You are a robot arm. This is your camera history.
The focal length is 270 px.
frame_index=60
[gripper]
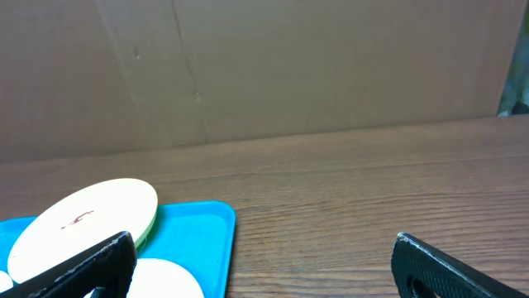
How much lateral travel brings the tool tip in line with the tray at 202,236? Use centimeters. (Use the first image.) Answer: 8.1 cm left.
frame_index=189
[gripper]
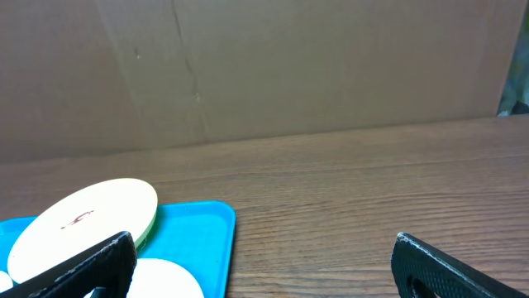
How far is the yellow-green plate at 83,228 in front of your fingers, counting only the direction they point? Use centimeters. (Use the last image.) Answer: ~23.4 cm.
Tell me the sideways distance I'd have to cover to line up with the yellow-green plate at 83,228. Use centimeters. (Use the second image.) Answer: 26.6 cm left.
